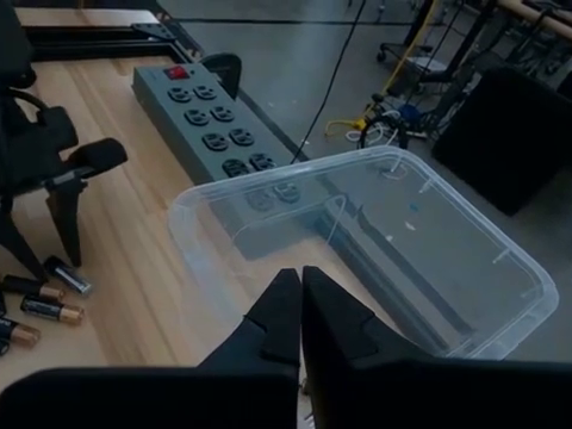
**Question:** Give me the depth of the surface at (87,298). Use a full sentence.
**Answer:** Seen from the camera, the surface at (87,298) lies at a depth of 334 mm.

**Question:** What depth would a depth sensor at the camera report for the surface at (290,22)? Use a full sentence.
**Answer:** The camera sees the surface at (290,22) at a depth of 3328 mm.

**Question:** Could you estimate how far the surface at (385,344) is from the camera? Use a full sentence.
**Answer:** The surface at (385,344) has a depth from the camera of 64 mm.

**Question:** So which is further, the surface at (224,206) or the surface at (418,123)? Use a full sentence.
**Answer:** Of the pair the surface at (224,206) and the surface at (418,123), the one farther out is the surface at (418,123).

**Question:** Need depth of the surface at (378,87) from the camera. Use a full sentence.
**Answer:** Along the camera's viewing axis, the surface at (378,87) is 2876 mm out.

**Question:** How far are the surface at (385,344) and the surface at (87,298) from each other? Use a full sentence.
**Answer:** Measured point to point, the surface at (385,344) and the surface at (87,298) are 338 mm apart.

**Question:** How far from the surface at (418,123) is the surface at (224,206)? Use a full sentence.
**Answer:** The surface at (418,123) lies at a distance from the surface at (224,206) of about 2464 mm.

